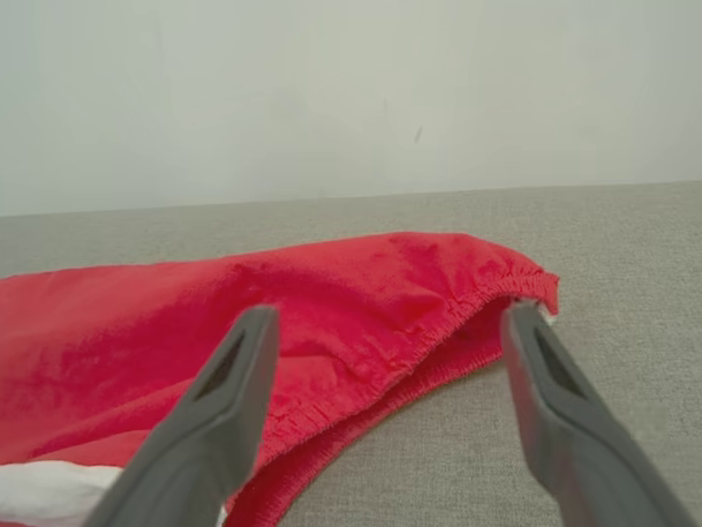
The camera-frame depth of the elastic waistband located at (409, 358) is 25.2 cm.
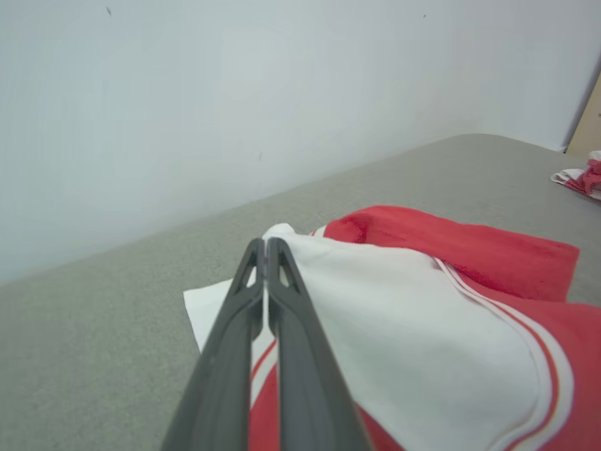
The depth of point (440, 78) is 69.5 cm.
